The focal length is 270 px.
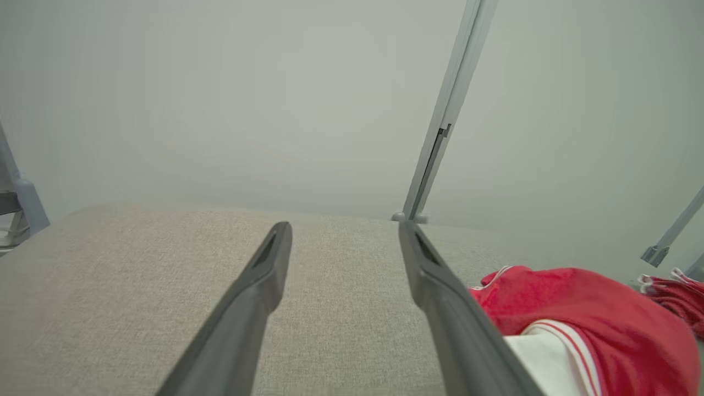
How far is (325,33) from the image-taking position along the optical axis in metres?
0.540

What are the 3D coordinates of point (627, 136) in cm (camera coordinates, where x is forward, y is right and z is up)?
(74.1, 79.4, 21.4)

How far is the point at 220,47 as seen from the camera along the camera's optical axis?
0.529 metres

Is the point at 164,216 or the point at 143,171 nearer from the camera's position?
the point at 164,216

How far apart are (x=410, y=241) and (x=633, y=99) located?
999 mm

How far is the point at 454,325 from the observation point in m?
0.065

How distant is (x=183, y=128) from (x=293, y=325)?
554 mm

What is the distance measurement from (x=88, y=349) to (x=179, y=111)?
0.525 m

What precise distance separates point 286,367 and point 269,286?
169 millimetres

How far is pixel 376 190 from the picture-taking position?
73.2 centimetres

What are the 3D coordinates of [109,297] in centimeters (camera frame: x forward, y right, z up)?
(24.1, -22.4, -8.1)

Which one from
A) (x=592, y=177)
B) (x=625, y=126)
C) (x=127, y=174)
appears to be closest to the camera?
(x=127, y=174)

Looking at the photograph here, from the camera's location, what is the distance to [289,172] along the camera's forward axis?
677 millimetres

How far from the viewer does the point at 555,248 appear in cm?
49.3

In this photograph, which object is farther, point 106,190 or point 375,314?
point 106,190

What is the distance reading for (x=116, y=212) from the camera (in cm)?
37.0

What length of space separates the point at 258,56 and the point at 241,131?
162 mm

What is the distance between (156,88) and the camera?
1.795 feet

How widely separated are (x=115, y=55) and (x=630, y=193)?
56.61 inches

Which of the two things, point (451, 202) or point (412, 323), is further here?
point (451, 202)

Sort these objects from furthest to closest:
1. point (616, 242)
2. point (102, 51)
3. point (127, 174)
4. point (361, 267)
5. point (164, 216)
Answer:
point (616, 242)
point (127, 174)
point (102, 51)
point (164, 216)
point (361, 267)

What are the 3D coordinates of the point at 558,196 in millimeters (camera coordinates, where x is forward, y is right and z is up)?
(822, 641, 45)

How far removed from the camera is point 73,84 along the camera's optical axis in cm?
52.1
